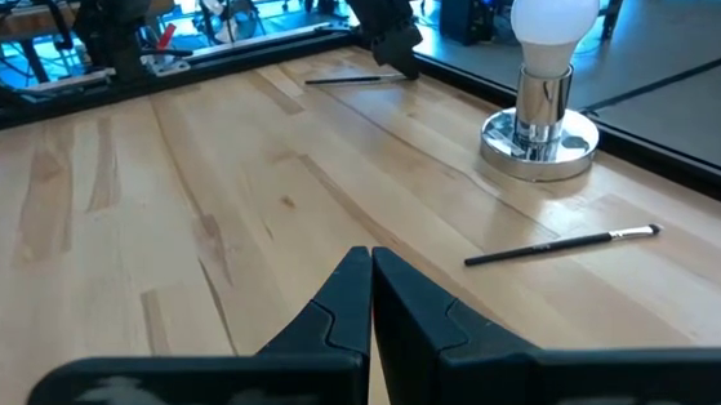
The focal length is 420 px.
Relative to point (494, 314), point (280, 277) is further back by 1.5 inches.
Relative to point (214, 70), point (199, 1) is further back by 109.1 inches.
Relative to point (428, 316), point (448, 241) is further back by 9.1 inches.
